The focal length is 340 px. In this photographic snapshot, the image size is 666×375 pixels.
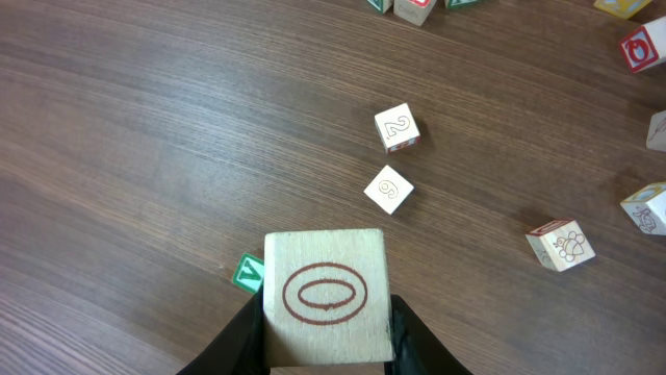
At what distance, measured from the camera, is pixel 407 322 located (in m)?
0.075

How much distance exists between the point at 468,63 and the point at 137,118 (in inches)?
13.15

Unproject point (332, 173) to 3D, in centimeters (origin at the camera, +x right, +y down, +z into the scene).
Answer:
(0.3, -1.2, 31.7)

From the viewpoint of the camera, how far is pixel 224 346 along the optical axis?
6.4 centimetres

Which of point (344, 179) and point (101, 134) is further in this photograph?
point (101, 134)

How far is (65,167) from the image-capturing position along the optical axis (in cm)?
36.3

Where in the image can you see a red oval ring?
(325, 297)

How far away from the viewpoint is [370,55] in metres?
0.319

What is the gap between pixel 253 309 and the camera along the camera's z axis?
80 mm

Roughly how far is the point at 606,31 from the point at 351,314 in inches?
13.93

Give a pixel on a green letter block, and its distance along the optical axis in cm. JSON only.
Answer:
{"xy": [249, 273], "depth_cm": 29.2}

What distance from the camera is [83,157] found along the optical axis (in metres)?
0.360

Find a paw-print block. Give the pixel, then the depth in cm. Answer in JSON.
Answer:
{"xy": [560, 244], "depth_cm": 25.6}

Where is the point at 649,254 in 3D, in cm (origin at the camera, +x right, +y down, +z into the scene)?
(26.1, 5.5, 27.3)

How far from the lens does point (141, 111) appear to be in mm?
353

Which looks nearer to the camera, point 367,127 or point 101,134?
point 367,127

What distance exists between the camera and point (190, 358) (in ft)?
1.071

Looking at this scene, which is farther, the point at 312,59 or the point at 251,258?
the point at 312,59

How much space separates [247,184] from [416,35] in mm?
214

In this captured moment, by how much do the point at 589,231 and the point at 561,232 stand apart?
48 mm
